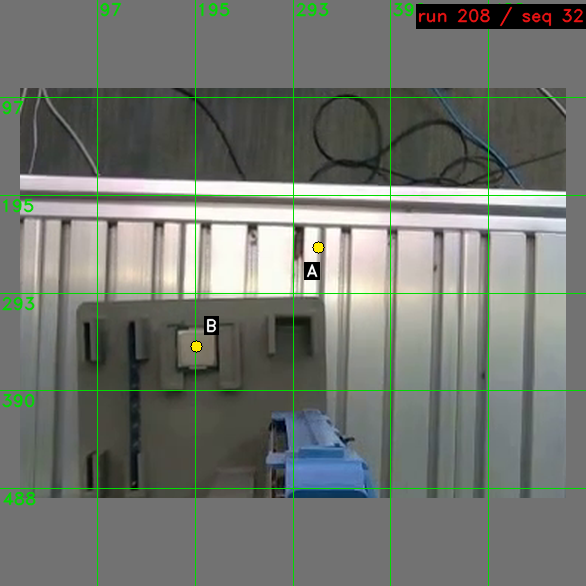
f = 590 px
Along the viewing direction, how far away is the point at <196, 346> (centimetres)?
47.9cm, roughly.
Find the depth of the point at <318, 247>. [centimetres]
51.1cm, roughly.
